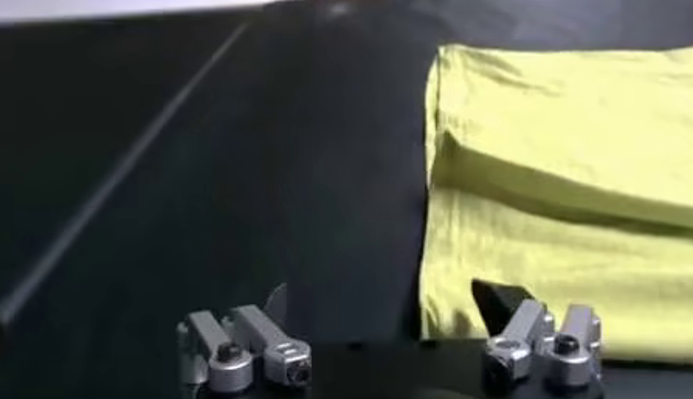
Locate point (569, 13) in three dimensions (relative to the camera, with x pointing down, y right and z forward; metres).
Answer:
(-0.201, 0.242, 0.533)

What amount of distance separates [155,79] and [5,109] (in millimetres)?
147

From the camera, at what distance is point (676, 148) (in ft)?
1.07

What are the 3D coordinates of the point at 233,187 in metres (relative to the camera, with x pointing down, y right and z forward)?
(-0.009, -0.079, 0.358)

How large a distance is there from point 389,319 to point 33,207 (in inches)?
10.72

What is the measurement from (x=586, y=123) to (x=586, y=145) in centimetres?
3.0

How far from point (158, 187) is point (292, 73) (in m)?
0.19

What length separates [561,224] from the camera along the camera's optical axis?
0.29 meters

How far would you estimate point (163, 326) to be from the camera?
10.53 inches

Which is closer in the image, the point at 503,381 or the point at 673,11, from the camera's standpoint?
the point at 503,381

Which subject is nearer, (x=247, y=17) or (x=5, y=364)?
(x=5, y=364)

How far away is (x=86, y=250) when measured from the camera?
32.3 cm

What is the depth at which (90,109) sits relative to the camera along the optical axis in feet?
1.58

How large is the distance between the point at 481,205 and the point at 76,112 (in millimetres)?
388

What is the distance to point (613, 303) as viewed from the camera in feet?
0.81

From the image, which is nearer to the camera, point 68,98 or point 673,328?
point 673,328

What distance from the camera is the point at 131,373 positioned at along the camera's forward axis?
0.25 metres

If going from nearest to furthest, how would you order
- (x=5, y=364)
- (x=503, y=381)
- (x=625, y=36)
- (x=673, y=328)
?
(x=503, y=381) < (x=673, y=328) < (x=5, y=364) < (x=625, y=36)

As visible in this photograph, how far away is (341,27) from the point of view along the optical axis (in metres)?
0.57

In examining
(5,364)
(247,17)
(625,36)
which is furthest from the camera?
(247,17)

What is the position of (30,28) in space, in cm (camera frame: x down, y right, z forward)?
(-23.6, -43.7, 70.1)

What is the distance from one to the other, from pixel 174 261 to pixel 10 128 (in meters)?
0.29

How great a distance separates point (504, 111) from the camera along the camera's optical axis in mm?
387
